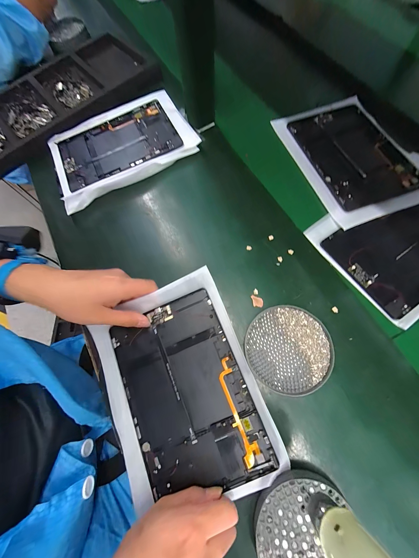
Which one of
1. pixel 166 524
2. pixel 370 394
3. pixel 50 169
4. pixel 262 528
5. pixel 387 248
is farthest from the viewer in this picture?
pixel 50 169

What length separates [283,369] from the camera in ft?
0.939

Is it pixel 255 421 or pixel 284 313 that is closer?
pixel 255 421

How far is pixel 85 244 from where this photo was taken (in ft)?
1.346

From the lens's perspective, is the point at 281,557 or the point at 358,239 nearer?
the point at 281,557

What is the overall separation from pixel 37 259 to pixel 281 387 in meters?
0.377

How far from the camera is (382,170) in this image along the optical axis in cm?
37.7

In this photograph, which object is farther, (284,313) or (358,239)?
(358,239)

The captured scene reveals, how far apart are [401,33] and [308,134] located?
0.510 meters

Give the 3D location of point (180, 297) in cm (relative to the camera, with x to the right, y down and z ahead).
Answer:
(-4.3, 2.8, 31.1)

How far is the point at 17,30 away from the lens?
27.07 inches

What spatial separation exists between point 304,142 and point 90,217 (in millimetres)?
442

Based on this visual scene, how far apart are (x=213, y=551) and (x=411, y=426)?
0.883 ft

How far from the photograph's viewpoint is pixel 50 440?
0.918 ft

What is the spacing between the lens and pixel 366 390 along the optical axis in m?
0.279

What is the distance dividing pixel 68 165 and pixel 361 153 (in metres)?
0.590

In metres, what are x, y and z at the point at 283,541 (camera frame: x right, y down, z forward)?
(0.081, 0.289, 0.232)

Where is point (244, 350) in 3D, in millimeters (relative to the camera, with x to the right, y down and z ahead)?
(50, 102, 299)

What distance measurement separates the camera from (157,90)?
1.586ft

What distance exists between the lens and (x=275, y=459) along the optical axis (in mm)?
252

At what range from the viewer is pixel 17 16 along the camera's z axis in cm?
64.3

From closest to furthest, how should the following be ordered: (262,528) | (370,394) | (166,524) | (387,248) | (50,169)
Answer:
1. (166,524)
2. (262,528)
3. (370,394)
4. (387,248)
5. (50,169)

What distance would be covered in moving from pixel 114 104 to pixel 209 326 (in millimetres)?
523
